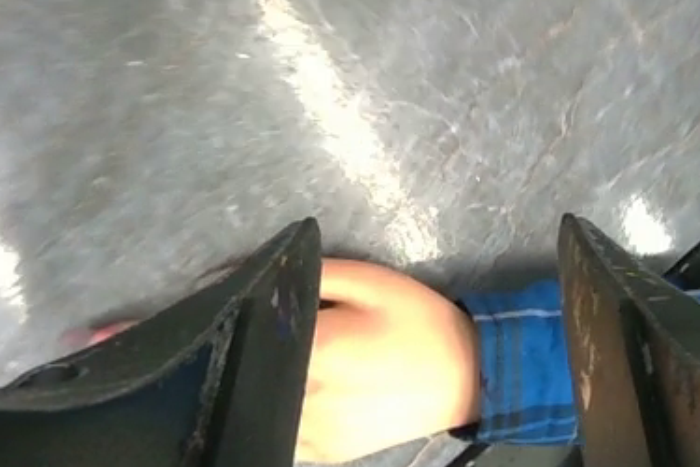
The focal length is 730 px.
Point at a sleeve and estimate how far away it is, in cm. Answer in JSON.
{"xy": [525, 406], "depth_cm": 32.7}
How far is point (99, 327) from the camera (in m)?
0.29
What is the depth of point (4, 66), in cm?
26.2
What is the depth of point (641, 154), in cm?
41.3
